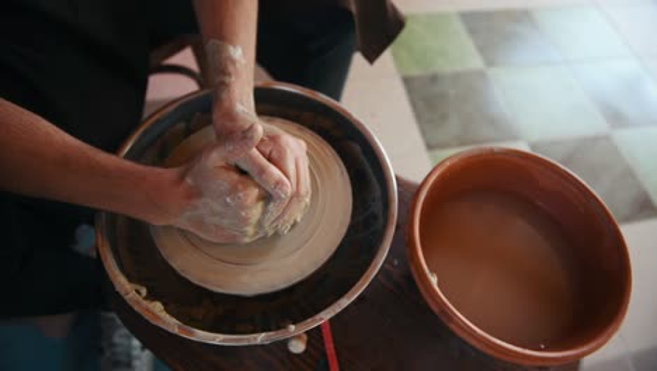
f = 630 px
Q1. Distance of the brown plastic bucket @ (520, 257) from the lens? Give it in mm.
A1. 792 mm

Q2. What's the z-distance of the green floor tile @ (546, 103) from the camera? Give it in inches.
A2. 65.0 in

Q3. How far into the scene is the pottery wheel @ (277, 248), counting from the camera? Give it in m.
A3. 0.797 m

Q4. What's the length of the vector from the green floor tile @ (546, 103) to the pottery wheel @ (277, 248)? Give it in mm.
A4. 1109 mm

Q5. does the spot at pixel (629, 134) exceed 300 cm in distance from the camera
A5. no

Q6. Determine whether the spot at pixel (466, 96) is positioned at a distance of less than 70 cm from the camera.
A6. no

